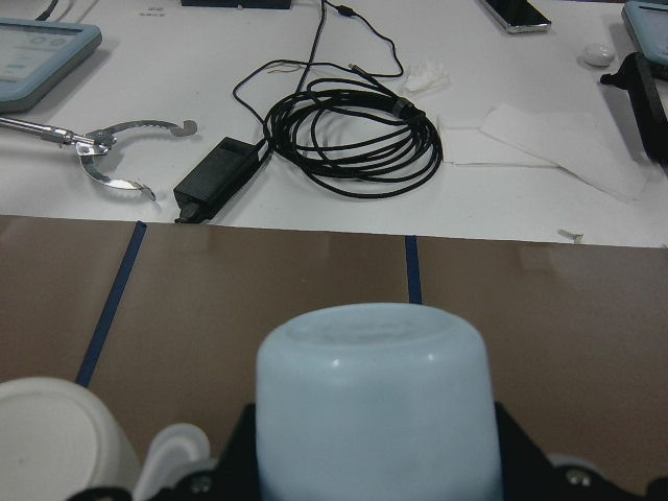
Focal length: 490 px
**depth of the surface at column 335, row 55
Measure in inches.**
Roughly 30 in from the viewpoint.

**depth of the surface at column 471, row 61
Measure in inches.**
Roughly 30 in from the viewpoint.

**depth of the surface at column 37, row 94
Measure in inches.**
Roughly 26 in from the viewpoint.

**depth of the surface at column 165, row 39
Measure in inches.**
Roughly 31 in from the viewpoint.

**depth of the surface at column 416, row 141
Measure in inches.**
Roughly 24 in from the viewpoint.

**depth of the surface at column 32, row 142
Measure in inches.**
Roughly 24 in from the viewpoint.

